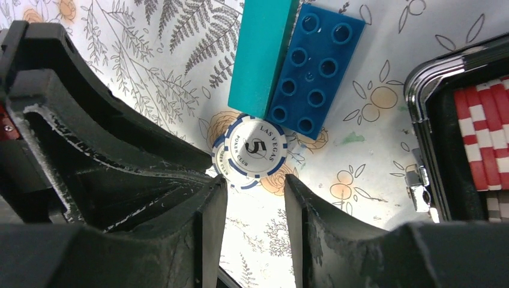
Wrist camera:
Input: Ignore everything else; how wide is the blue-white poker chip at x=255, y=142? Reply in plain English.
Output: Width-wise, the blue-white poker chip at x=255, y=142 comes in at 4.1 cm.
